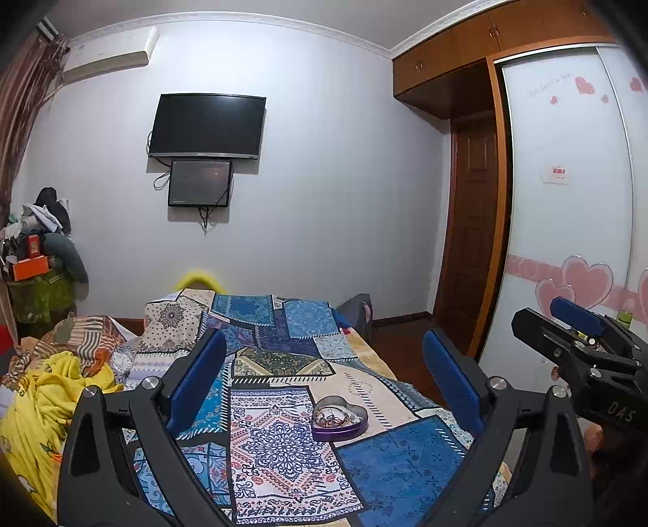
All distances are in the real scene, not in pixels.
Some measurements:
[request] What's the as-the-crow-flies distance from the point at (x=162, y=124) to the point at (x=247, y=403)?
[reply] 1585 millimetres
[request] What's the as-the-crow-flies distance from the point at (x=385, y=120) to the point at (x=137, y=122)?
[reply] 1890 millimetres
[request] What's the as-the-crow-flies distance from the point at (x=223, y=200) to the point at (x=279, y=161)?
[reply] 454 millimetres
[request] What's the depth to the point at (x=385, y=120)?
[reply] 1781 millimetres
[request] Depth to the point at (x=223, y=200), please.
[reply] 1408 millimetres
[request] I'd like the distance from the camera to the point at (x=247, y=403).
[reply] 427 millimetres
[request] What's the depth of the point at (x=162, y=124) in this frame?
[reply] 1134 millimetres
